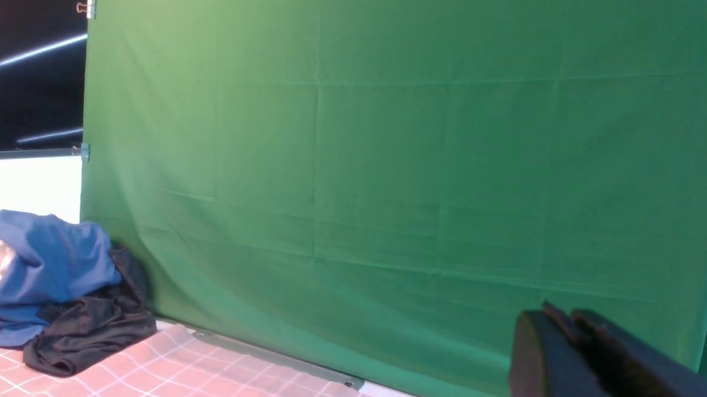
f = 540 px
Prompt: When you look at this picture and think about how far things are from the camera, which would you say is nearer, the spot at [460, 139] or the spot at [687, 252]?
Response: The spot at [687, 252].

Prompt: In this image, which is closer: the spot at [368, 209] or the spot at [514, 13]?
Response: The spot at [514, 13].

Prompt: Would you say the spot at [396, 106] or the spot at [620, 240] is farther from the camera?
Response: The spot at [396, 106].

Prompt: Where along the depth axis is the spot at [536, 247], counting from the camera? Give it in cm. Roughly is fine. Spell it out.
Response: Sixty-six centimetres.

